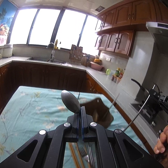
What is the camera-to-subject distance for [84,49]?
6.946 feet

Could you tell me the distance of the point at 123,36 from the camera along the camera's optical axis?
1079mm

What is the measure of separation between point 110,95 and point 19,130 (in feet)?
2.810

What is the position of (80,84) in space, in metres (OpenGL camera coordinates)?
(-0.080, -0.013, -1.665)

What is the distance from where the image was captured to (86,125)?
0.259ft

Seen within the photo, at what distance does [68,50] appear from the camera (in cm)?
188.7

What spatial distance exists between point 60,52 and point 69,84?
0.884m

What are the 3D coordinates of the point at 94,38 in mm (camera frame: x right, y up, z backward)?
(326, 1320, -2055)

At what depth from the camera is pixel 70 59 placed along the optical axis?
72.34 inches

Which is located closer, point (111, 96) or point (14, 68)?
point (111, 96)

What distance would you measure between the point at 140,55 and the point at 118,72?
0.665 metres

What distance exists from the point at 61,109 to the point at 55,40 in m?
1.942

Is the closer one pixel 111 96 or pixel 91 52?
pixel 111 96

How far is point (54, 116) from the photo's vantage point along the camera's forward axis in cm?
41.0

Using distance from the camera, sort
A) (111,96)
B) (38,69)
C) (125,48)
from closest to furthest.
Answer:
(111,96)
(125,48)
(38,69)

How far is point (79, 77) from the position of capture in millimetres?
1595

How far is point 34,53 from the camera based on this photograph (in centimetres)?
164.7
